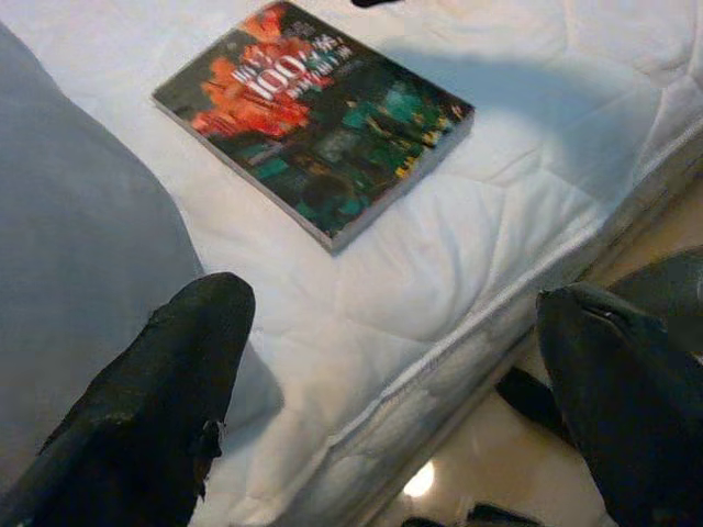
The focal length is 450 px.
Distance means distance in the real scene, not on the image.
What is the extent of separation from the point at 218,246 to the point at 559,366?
0.24 m

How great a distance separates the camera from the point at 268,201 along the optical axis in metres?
0.31

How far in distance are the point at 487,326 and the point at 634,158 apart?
0.20 m

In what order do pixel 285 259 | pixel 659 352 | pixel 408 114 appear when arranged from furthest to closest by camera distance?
pixel 408 114, pixel 285 259, pixel 659 352

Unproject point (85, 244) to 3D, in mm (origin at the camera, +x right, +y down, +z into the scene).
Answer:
(-92, -7, 153)

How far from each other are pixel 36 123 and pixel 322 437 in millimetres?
210

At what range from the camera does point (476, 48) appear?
373mm

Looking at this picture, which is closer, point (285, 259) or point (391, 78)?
point (285, 259)

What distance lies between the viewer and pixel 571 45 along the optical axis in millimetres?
373

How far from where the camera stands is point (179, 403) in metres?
0.07

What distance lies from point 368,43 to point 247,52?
0.335 feet

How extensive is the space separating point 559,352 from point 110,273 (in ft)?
0.47

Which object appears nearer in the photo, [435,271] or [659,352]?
[659,352]

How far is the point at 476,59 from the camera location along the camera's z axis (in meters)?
0.37

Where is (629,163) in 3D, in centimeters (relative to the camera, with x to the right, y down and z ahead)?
(23.7, -8.8, 38.1)

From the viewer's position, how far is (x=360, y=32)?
39.0 cm

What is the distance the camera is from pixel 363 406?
284 millimetres

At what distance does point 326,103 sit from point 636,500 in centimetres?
31.6

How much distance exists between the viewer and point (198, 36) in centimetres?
40.5

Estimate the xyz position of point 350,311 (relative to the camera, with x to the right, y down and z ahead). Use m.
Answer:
(-0.001, 0.029, 0.282)

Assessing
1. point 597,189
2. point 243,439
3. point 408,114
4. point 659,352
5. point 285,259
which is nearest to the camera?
point 659,352

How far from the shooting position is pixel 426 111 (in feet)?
1.07

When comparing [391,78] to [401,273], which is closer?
[401,273]
